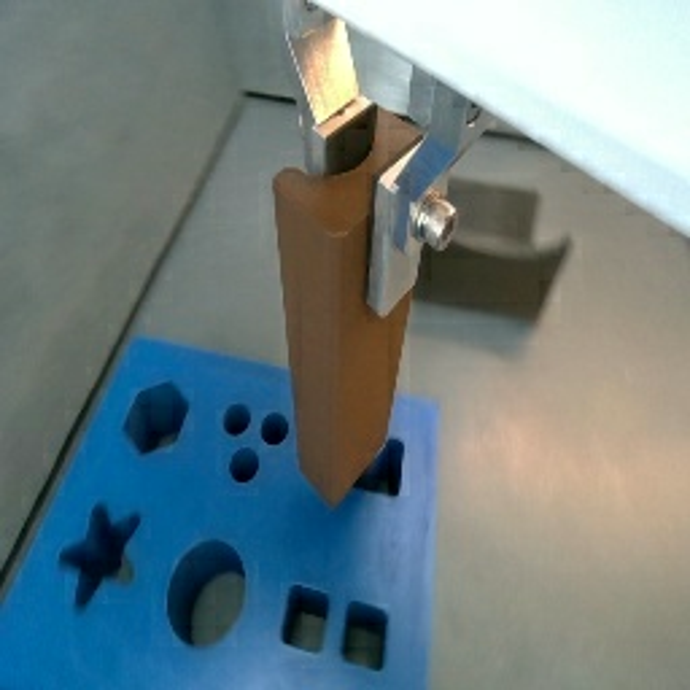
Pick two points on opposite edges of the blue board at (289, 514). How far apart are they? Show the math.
Actual span ≈ 23.5 cm
Edges: (49, 514), (435, 514)
Span in the image = 435 - 49 = 386 px
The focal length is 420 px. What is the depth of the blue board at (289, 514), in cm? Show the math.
Depth = focal length * actual span / span in the image = 420 * 23.5 / 386 = 25.6 cm
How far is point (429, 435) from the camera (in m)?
0.282
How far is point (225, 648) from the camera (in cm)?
22.2
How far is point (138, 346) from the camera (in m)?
0.315
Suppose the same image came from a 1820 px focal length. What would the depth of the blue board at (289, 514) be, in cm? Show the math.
Depth = focal length * actual span / span in the image = 1820 * 23.5 / 386 = 110.8 cm
